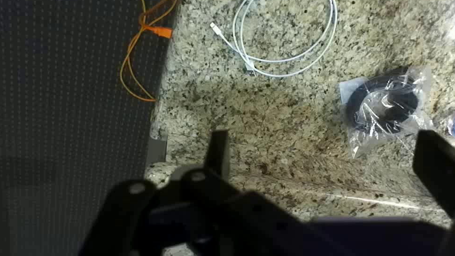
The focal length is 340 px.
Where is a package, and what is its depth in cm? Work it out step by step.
Position in the image: (383, 99)
Endpoints: (344, 120), (424, 101)
Span in the image = sqrt((424 - 344)**2 + (120 - 101)**2) = 82 px
Actual span ~ 14.4 cm
Depth = focal length * actual span / span in the image = 340 * 14.4 / 82 = 59.7 cm
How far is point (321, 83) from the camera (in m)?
0.60
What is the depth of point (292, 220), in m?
0.09
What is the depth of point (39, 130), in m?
1.51
